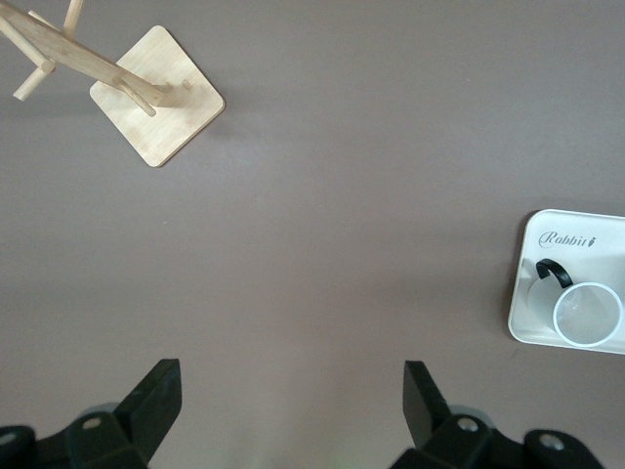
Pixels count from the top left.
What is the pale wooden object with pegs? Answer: A mug tree stand
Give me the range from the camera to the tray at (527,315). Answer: 0.616 metres.
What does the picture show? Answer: A robot gripper's two black fingers over a plain grey surface, with a wooden peg stand at the upper left and a white mug on a white tray at the right.
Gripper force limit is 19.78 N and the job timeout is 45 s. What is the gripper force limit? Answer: The gripper force limit is 19.78 N.
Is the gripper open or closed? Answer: The gripper is open.
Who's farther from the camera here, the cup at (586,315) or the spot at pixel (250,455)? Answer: The spot at pixel (250,455).
